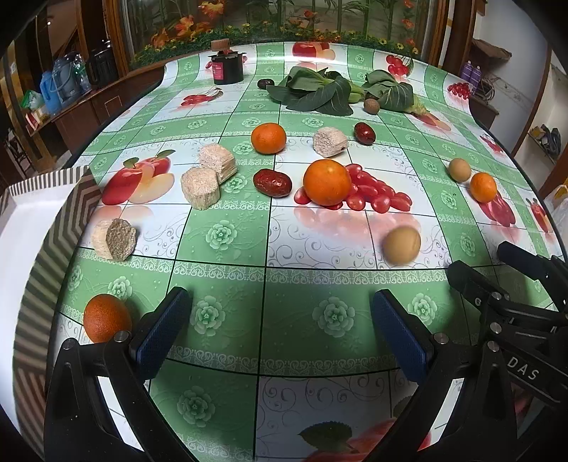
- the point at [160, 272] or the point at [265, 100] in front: point at [160, 272]
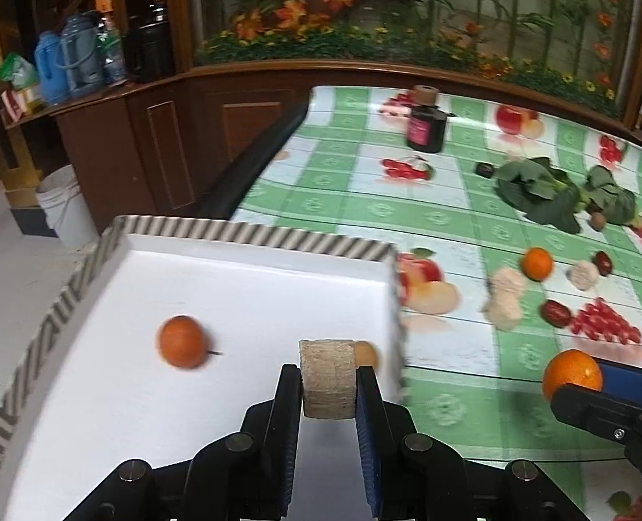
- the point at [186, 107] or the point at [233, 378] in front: point at [233, 378]
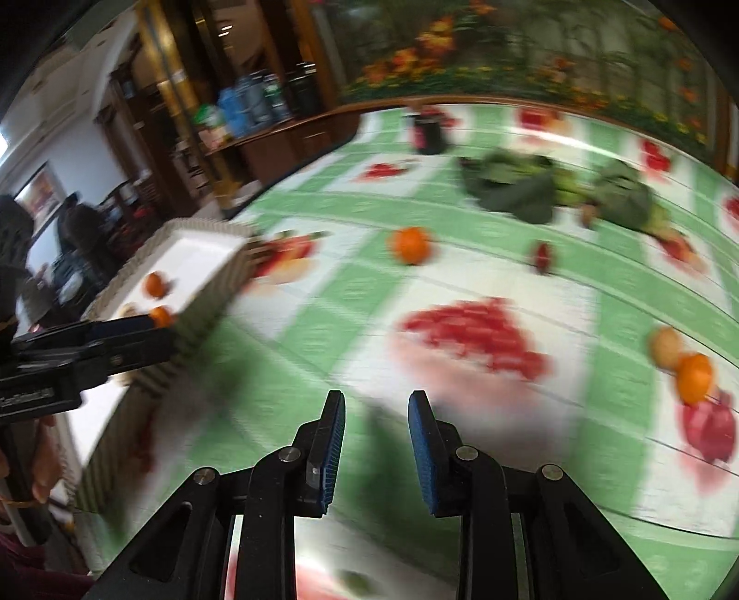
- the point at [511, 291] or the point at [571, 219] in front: point at [511, 291]
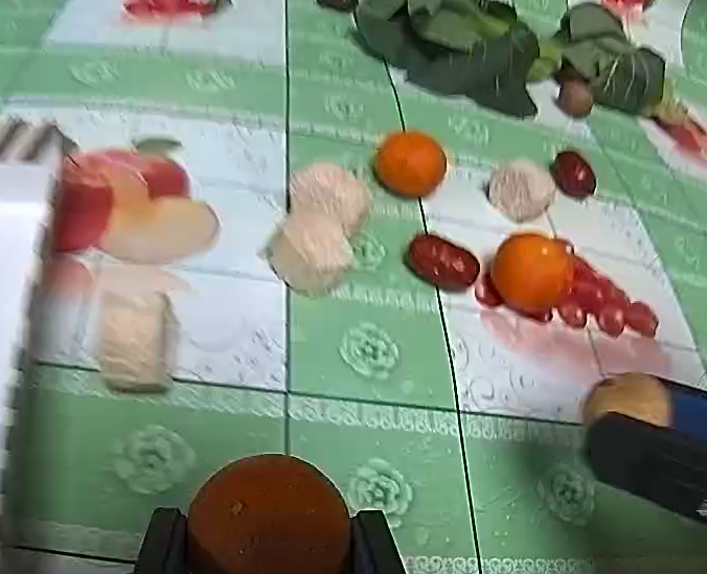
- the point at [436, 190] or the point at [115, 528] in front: point at [115, 528]
